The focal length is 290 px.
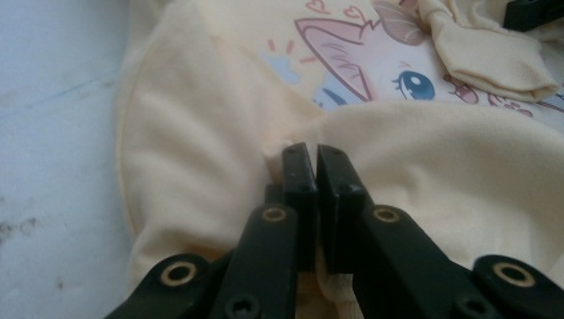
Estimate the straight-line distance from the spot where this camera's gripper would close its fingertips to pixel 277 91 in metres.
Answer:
0.040

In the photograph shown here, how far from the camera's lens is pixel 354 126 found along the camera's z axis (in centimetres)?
11.0

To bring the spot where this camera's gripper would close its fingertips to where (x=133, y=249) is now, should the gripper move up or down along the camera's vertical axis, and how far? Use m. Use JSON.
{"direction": "down", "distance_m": 0.018}

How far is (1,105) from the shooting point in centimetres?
10.5

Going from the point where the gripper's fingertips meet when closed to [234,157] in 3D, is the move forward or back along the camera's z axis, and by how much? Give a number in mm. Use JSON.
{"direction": "back", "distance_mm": 20}

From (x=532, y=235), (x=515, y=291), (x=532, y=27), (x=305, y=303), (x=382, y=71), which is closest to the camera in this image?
(x=515, y=291)

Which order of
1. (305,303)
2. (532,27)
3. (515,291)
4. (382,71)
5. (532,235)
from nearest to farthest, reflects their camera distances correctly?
(515,291), (305,303), (532,235), (382,71), (532,27)

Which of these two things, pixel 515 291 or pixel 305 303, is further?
pixel 305 303

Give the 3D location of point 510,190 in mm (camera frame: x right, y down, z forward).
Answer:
(84, 11, 106)

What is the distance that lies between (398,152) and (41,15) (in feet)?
0.534

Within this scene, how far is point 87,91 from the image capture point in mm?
115

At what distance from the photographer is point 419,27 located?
0.618 feet

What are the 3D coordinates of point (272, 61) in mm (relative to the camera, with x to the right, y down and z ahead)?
(-5, -49, 145)

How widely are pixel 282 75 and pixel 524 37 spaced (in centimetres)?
17.4

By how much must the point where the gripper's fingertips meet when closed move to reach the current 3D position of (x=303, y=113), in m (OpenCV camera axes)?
(-0.001, -0.027, 0.007)

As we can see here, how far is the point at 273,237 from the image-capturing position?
0.210 feet

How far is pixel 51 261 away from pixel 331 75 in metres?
0.136

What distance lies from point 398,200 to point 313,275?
1.63 inches

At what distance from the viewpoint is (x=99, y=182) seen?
0.100m

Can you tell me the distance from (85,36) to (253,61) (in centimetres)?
7.5

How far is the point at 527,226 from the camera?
0.106m

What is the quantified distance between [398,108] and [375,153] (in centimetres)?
2.2

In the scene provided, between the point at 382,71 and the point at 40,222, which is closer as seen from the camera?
the point at 40,222

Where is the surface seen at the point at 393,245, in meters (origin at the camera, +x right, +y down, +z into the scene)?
(0.024, 0.018, 0.061)

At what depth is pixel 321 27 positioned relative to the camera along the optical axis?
6.52 inches

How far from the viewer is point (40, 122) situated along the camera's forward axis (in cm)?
10.5
